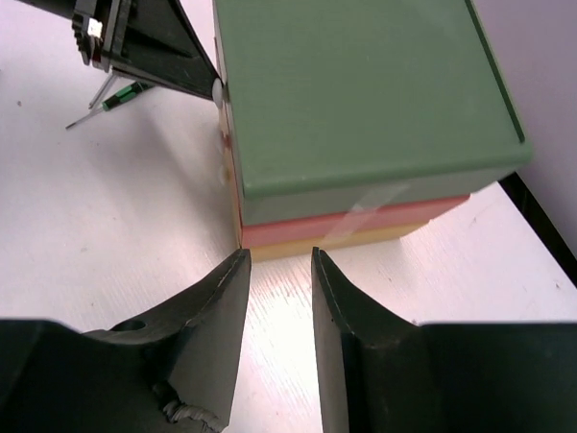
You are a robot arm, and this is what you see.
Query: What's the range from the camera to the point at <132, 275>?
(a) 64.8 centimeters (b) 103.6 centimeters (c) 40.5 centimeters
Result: (c)
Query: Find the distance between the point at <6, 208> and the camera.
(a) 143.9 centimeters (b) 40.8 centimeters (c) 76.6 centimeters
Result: (b)
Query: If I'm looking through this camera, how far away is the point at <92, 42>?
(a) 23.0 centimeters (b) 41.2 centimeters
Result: (a)
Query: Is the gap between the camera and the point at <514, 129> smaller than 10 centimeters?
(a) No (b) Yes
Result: (a)
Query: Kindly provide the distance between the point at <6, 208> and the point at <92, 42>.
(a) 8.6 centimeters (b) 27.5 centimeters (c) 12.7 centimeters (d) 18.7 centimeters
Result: (b)
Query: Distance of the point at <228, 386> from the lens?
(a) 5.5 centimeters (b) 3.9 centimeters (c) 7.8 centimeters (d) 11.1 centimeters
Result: (d)
